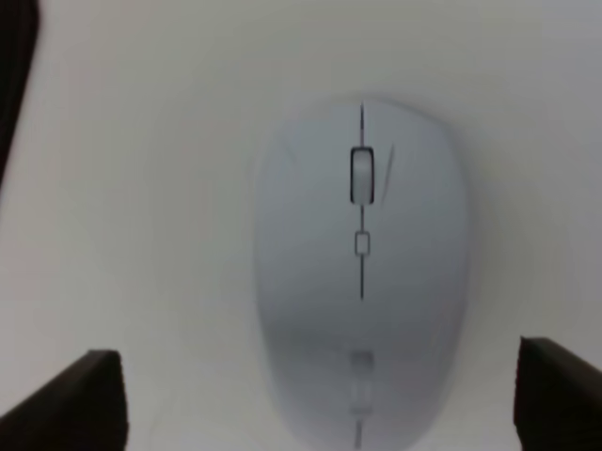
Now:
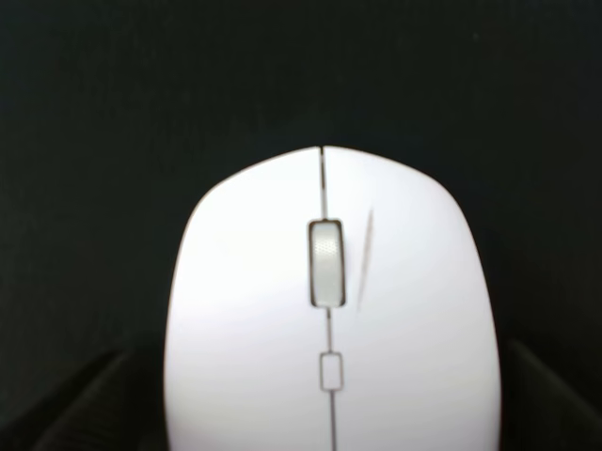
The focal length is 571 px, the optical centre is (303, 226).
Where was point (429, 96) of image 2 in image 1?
out of view
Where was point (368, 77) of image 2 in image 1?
out of view
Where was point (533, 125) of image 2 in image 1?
out of view
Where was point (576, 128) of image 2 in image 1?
out of view
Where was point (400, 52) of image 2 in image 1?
out of view
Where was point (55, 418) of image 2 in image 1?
on the gripper
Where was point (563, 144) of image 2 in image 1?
out of view
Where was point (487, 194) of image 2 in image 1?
out of view
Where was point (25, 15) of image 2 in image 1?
out of view
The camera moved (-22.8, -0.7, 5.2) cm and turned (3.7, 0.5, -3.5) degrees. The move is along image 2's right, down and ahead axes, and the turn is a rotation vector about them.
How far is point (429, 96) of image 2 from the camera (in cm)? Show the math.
Same point in image 1: out of view, so can't triangulate
Estimated depth ≈ 12.7 cm
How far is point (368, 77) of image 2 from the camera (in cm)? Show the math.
Same point in image 1: out of view, so can't triangulate
Estimated depth ≈ 12.7 cm
